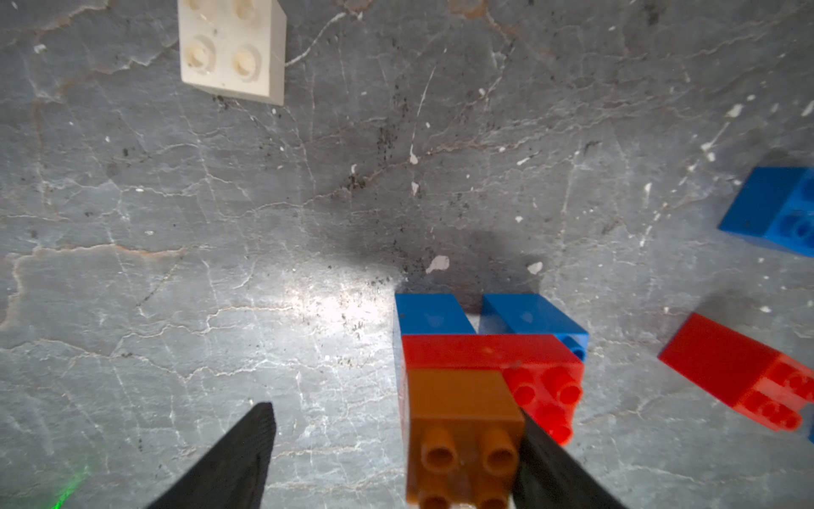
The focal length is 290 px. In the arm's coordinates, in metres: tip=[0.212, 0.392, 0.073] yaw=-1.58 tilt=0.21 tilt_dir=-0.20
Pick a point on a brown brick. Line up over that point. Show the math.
Brown brick: at (462, 415)
Where the gripper would land: (393, 417)
Offset right in the picture ≈ 0.018 m
Offset up in the picture ≈ 0.014 m
Picture right, in the arm's axes = (cos(yaw), sin(yaw)) = (cos(-1.58), sin(-1.58)) = (-0.009, -1.000)
Picture up, in the arm's axes = (-sin(yaw), cos(yaw)) = (1.000, -0.009)
Move = offset right × picture right + offset up × picture up = 0.018 × (-0.009, -1.000) + 0.014 × (1.000, -0.009) = (0.014, -0.018) m
New position = tip + move = (0.212, 0.392) + (0.014, -0.018) = (0.226, 0.374) m
Distance to move = √(0.014² + (-0.018)²) = 0.023 m
Lined up before the move (within 0.02 m)? 0.023 ≥ 0.02, so no
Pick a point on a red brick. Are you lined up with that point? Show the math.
Red brick: at (484, 353)
Where the gripper would land: (393, 417)
Offset right in the picture ≈ 0.033 m
Offset up in the picture ≈ 0.014 m
Picture right, in the arm's axes = (cos(yaw), sin(yaw)) = (cos(-1.58), sin(-1.58)) = (-0.009, -1.000)
Picture up, in the arm's axes = (-sin(yaw), cos(yaw)) = (1.000, -0.009)
Move = offset right × picture right + offset up × picture up = 0.033 × (-0.009, -1.000) + 0.014 × (1.000, -0.009) = (0.014, -0.033) m
New position = tip + move = (0.212, 0.392) + (0.014, -0.033) = (0.226, 0.359) m
Distance to move = √(0.014² + (-0.033)²) = 0.036 m
Lined up (within 0.02 m)? 0.036 ≥ 0.02, so no
